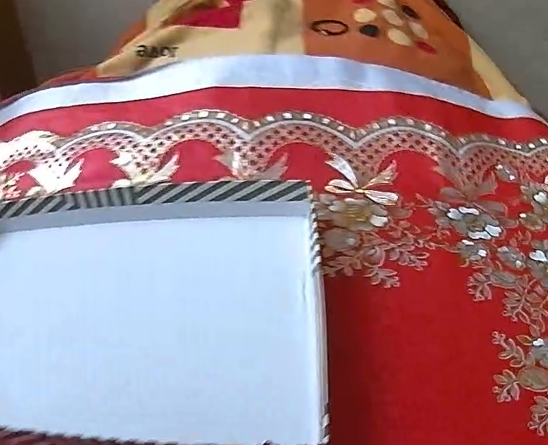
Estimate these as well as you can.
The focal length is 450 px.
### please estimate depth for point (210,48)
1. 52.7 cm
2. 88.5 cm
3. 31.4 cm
1. 52.7 cm

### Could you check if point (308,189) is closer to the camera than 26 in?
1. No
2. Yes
2. Yes

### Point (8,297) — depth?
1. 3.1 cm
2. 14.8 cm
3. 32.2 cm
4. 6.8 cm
3. 32.2 cm

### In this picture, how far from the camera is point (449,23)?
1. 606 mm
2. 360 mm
1. 606 mm

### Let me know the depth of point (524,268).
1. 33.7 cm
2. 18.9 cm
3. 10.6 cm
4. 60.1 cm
1. 33.7 cm

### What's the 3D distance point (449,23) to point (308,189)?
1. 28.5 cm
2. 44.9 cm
2. 44.9 cm

